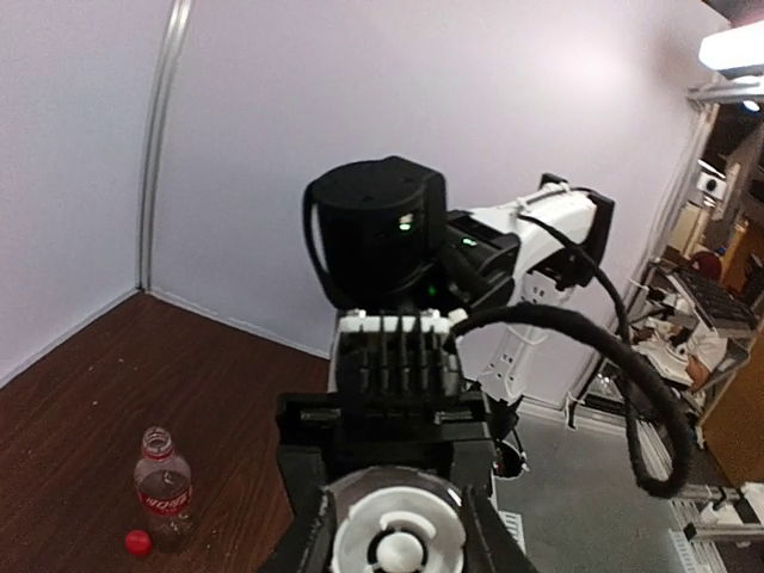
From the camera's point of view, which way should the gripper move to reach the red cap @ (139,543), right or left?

left

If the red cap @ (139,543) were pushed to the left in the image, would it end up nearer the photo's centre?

no

